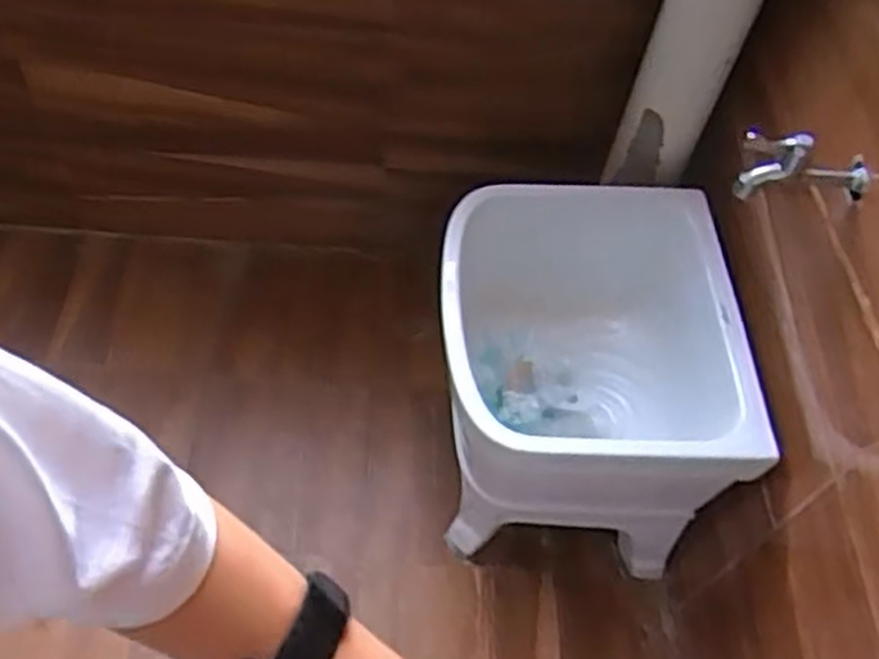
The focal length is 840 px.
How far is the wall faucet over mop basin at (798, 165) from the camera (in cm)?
87.7
